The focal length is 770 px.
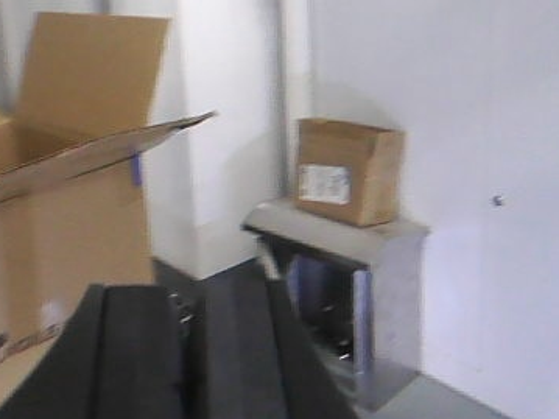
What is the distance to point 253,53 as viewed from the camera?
1.894 m

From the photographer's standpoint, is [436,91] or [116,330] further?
[436,91]

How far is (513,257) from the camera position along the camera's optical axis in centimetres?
153.1

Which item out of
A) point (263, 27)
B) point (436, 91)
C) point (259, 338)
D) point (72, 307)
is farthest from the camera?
point (263, 27)

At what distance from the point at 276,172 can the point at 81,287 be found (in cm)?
95.7

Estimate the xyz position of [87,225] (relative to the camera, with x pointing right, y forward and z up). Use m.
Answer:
(-0.290, 1.150, -0.025)

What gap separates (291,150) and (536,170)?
684 mm

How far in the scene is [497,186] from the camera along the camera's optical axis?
1.509 meters

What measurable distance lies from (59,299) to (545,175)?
865 millimetres

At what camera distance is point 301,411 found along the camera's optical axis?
85 millimetres

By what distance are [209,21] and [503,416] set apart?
3.460ft

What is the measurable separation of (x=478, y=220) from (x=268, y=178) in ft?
2.088

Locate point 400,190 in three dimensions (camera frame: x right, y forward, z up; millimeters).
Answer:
(255, 1683, 42)

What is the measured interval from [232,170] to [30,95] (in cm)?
64.2

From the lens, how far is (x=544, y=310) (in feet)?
4.991

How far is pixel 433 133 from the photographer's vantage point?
5.177ft

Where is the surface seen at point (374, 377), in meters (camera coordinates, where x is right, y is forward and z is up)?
(0.190, 1.656, -0.342)

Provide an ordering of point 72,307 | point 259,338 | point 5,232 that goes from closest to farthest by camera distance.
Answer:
1. point 259,338
2. point 5,232
3. point 72,307

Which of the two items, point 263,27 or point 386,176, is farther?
point 263,27

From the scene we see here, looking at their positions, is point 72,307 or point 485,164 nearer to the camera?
point 72,307

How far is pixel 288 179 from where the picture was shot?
207.7 centimetres

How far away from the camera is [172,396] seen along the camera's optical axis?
87 mm

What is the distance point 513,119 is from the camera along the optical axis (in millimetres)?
1438
